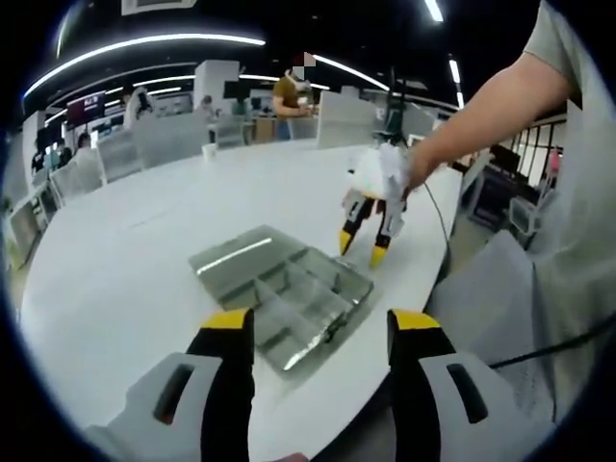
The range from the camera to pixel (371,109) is 59.3 inches.
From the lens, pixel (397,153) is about 8.8 inches away.
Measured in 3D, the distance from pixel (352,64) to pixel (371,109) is 142.0 inches.
